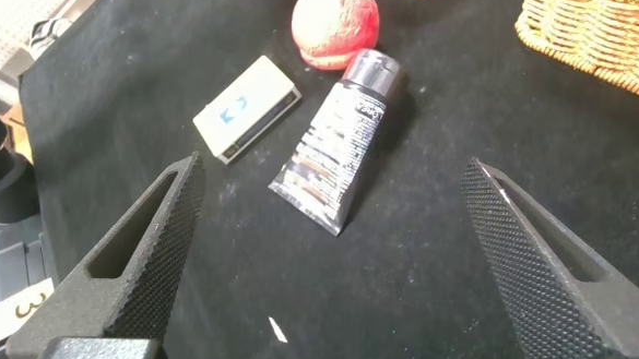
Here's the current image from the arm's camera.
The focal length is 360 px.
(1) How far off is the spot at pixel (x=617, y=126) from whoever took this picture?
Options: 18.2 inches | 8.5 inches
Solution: 8.5 inches
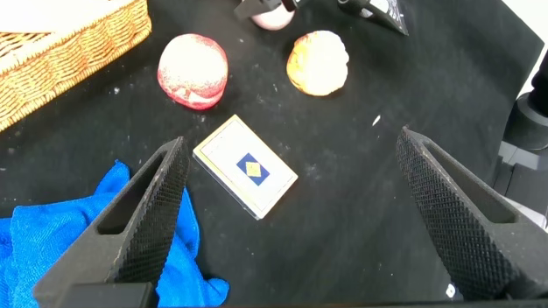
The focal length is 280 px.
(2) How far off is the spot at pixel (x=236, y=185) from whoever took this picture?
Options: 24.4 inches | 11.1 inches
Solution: 11.1 inches
